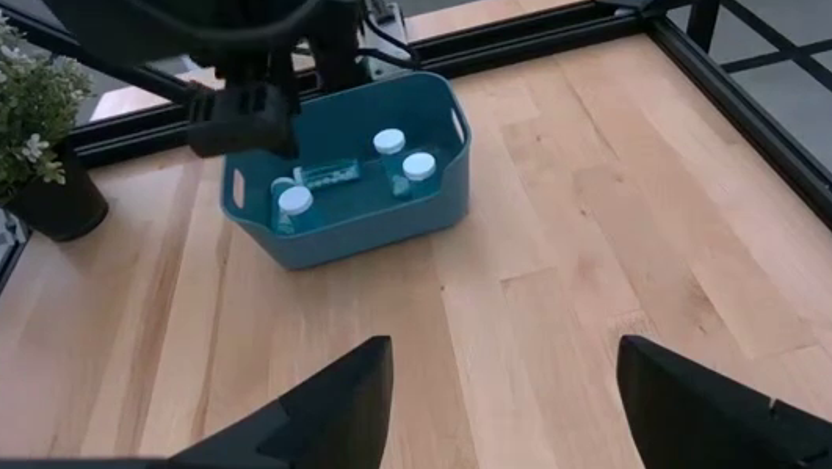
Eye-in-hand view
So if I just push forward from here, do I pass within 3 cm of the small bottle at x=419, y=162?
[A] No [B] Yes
[A]
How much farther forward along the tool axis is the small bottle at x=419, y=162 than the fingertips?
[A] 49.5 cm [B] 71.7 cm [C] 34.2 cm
[C]
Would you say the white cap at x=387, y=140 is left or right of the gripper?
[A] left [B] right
[A]
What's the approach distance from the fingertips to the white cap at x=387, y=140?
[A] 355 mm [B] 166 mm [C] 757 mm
[A]
